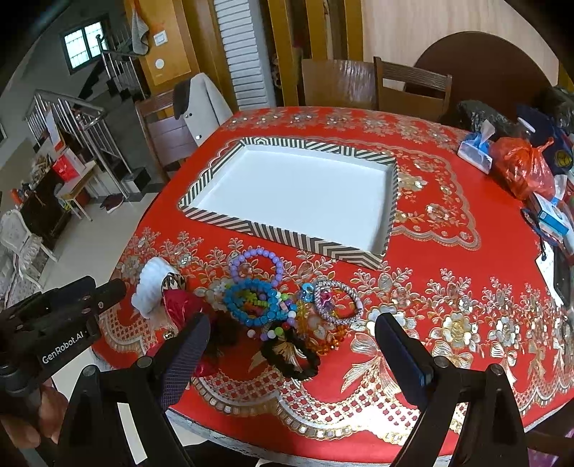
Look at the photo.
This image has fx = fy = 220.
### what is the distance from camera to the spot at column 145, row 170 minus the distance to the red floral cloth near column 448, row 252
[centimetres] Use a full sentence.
Relative to the red floral cloth near column 448, row 252, the spot at column 145, row 170 is further back by 154.7 cm.

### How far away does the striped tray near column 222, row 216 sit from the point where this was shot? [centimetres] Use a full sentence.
Looking through the camera, the striped tray near column 222, row 216 is about 30.3 cm away.

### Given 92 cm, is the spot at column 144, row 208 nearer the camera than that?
No

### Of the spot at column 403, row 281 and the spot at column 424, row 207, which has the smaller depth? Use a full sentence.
Of the spot at column 424, row 207 and the spot at column 403, row 281, the one nearer the lens is the spot at column 403, row 281.

